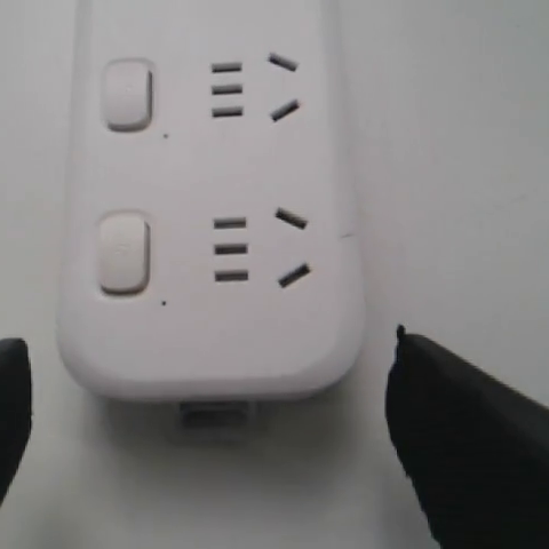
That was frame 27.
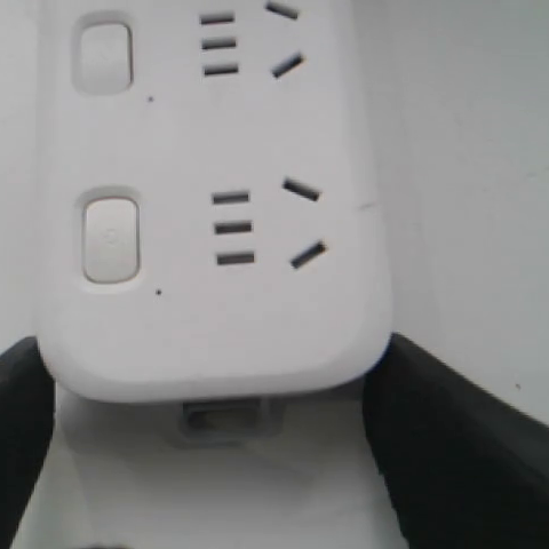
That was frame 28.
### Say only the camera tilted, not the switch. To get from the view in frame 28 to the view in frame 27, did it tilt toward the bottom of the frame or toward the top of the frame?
Toward the bottom of the frame

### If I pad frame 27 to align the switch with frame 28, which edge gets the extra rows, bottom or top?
Top

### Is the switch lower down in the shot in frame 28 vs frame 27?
Yes

